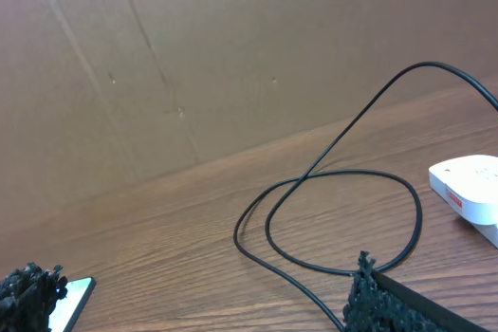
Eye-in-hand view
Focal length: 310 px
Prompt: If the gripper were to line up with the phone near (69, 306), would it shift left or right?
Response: Left

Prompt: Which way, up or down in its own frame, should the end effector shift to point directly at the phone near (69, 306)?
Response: Down

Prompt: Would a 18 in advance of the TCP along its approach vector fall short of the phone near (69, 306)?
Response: No

